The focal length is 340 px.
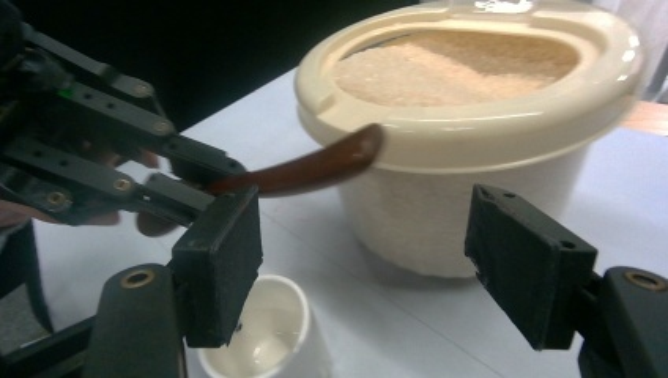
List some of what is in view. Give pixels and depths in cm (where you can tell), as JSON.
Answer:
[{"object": "cream tub", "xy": [475, 133], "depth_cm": 14.7}, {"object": "spoon", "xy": [315, 166]}, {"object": "small white cup", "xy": [270, 331], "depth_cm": 23.8}]

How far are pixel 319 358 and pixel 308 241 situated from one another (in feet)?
0.429

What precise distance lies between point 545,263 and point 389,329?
0.190m

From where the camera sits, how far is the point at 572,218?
0.913 ft

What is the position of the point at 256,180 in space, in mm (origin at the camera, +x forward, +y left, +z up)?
(151, 34, 4)

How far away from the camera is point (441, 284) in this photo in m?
0.258

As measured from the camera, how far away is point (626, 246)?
9.89 inches

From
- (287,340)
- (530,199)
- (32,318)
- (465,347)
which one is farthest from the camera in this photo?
(32,318)

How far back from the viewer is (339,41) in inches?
10.19

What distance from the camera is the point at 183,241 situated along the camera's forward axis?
7.1 cm

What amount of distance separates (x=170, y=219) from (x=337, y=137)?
0.291 feet

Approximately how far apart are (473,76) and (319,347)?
0.209 meters

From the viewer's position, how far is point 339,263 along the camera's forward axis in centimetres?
29.2

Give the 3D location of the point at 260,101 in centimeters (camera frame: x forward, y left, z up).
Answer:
(56.2, 11.9, 14.3)

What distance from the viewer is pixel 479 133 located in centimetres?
14.7

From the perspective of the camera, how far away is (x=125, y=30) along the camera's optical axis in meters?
0.874

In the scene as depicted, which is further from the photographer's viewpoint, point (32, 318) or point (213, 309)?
point (32, 318)
